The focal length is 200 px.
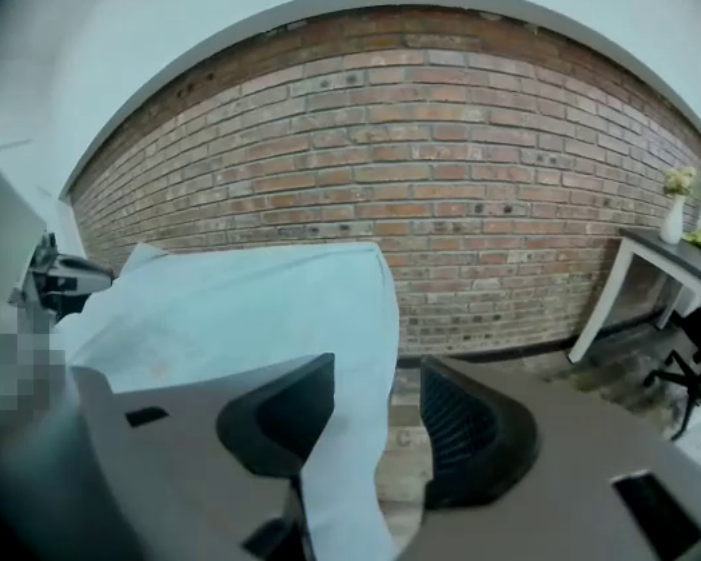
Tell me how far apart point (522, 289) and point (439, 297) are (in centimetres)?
36.7

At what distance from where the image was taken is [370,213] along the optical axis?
0.636m

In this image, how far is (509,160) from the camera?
45.5cm

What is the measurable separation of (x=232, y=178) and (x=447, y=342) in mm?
1140

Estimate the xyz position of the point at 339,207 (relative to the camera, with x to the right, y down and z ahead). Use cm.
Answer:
(-3.9, -24.1, 64.6)

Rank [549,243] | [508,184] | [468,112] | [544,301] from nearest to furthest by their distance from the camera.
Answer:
[468,112] → [508,184] → [549,243] → [544,301]

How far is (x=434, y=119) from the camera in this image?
1.481ft

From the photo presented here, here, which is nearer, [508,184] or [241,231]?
[508,184]

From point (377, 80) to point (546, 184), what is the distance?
2.151ft

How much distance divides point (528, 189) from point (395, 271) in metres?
0.557

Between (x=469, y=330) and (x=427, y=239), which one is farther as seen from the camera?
(x=469, y=330)

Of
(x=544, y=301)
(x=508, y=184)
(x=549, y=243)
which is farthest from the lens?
(x=544, y=301)

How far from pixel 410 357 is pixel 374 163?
2.867ft

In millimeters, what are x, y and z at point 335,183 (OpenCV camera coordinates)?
(-52, -310, 609)

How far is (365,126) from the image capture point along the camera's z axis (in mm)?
503

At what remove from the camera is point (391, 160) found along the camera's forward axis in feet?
1.774

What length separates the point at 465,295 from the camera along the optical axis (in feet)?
2.390

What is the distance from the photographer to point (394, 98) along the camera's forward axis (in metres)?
0.443

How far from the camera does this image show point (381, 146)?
524 millimetres

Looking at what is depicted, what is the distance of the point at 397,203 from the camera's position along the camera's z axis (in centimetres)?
60.5

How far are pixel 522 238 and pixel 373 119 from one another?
65.7cm

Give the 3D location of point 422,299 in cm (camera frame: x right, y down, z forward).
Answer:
(28.5, 8.0, 77.1)

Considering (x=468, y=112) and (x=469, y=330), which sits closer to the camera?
(x=468, y=112)
